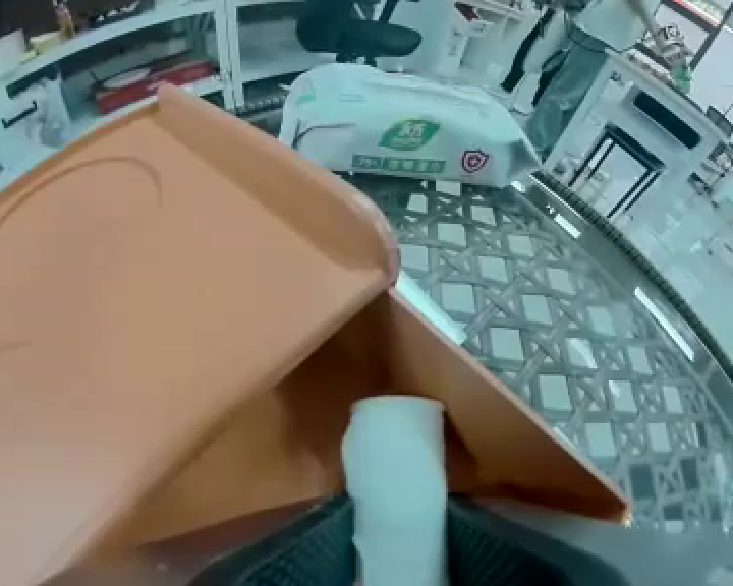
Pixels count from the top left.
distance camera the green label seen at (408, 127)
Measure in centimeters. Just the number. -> 19.1
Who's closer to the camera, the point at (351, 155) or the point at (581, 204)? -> point at (351, 155)
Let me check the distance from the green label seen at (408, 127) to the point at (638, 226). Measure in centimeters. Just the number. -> 234.1
